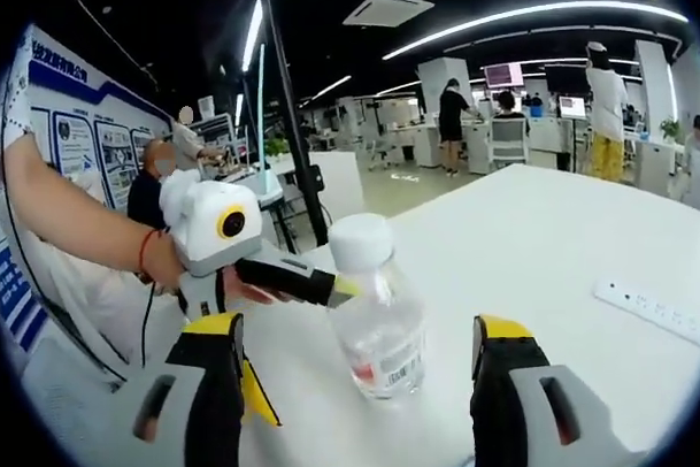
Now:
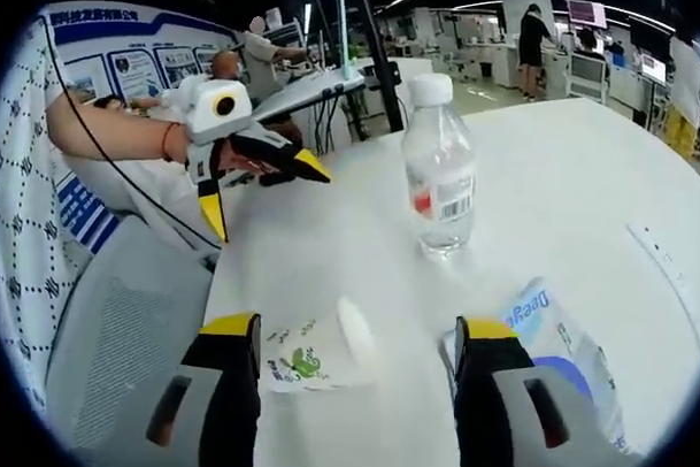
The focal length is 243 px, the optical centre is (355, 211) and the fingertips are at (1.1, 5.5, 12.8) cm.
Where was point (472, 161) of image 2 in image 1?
[419, 324]
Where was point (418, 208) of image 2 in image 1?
[359, 376]
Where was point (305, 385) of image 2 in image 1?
out of view
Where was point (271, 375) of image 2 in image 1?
out of view
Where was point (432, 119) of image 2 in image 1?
[368, 283]
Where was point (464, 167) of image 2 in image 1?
[410, 335]
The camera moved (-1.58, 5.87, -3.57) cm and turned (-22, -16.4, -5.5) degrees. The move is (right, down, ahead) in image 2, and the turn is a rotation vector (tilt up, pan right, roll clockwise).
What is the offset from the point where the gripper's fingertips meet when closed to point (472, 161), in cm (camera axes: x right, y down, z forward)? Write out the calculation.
Match in image 1: (419, 324)
Lens distortion: too large to triangulate
Estimated depth ~ 17.0 cm
Right of the camera ~ 9.1 cm
Down from the camera ~ -3.9 cm
From the fingertips = (right, down, depth) - fingertips = (9.1, -3.9, 17.0) - (1.1, 5.5, 12.8) = (8.0, -9.4, 4.2) cm
Is that point where the fingertips would close? no
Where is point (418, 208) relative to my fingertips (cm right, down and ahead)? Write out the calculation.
Match in image 1: (359, 376)
Lens distortion: too large to triangulate
Estimated depth ~ 20.7 cm
Right of the camera = (x - centre x) * depth / focal length = (418 - 355) * 20.7 / 243 = 5.4 cm
Down from the camera = (y - centre y) * depth / focal length = (208 - 211) * 20.7 / 243 = -0.3 cm
From the fingertips = (right, down, depth) - fingertips = (5.4, -0.3, 20.7) - (1.1, 5.5, 12.8) = (4.3, -5.8, 7.9) cm
Is that point where the fingertips would close? no
